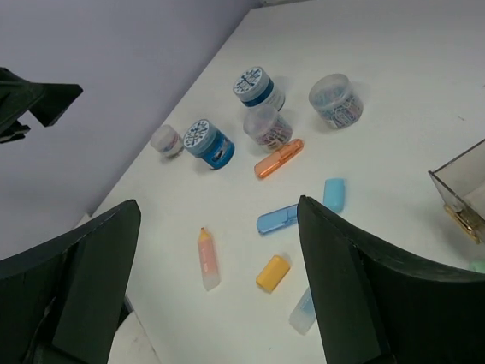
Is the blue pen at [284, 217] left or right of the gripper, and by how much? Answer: 7.7 cm right
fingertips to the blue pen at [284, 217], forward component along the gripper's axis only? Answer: 14.5 cm
